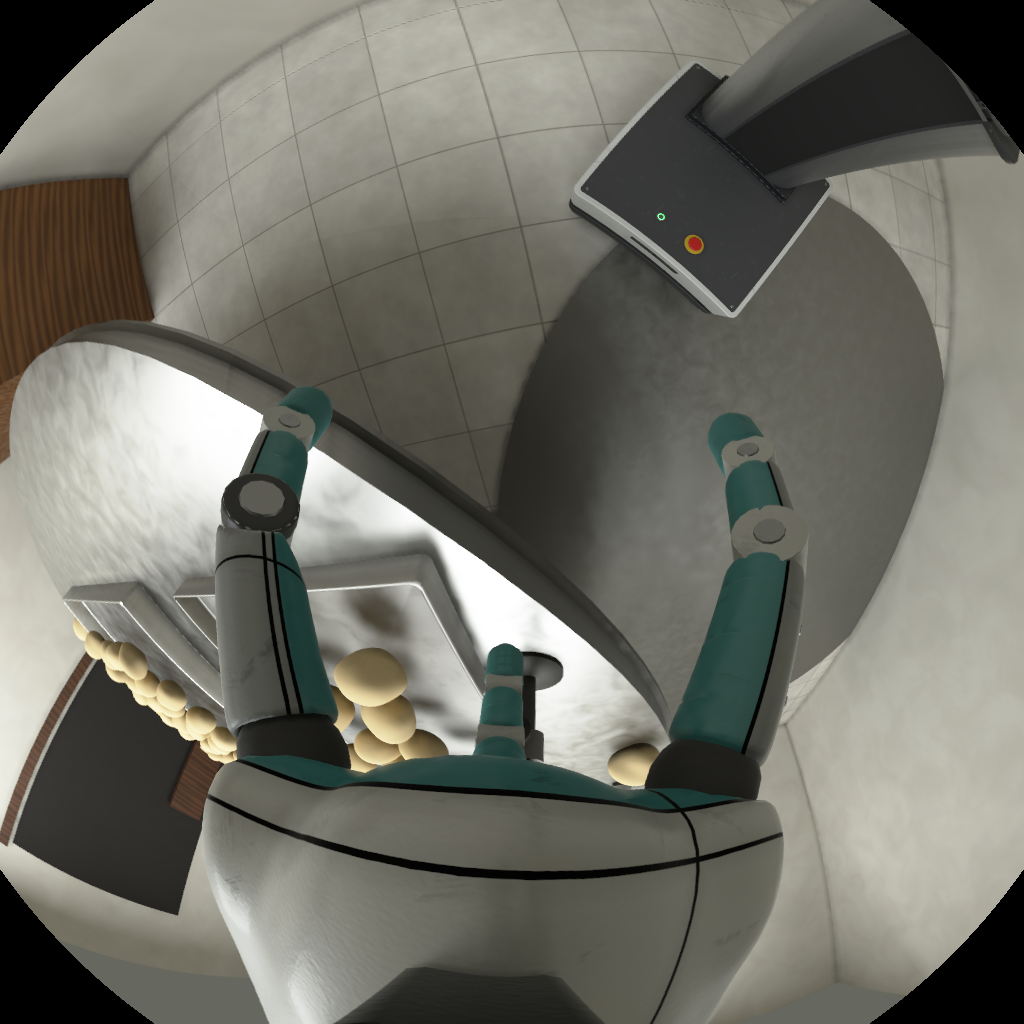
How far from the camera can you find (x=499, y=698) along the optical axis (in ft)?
0.467

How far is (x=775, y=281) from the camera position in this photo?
82.3 centimetres

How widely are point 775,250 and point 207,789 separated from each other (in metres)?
4.207

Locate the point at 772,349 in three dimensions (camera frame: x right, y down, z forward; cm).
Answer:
(85.9, -53.6, 95.2)

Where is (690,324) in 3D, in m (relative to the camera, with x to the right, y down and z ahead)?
(0.539, -0.566, 0.951)

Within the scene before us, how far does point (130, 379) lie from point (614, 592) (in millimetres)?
1682

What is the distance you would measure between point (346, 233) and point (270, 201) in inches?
13.62

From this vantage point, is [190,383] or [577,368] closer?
[190,383]

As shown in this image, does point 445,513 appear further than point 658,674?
No

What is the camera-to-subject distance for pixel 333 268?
0.902 meters

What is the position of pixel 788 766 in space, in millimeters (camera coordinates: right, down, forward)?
(2623, 2415, 2297)

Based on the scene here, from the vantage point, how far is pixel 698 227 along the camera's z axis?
60.6 centimetres

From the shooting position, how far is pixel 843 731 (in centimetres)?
172.3

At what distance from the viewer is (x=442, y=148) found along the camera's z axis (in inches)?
27.37

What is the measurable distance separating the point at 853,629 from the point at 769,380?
2.152 m

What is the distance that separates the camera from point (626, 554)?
1.457 m

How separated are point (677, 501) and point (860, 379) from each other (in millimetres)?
940

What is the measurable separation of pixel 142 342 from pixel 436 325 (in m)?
0.854

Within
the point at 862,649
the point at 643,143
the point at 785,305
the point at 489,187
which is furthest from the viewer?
the point at 862,649

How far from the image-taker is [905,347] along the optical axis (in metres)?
0.815

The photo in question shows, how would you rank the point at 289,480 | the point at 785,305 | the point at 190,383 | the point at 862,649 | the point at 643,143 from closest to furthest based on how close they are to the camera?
the point at 289,480
the point at 190,383
the point at 643,143
the point at 785,305
the point at 862,649

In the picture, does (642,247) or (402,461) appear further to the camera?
(642,247)

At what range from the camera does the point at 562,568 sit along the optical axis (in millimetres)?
1513
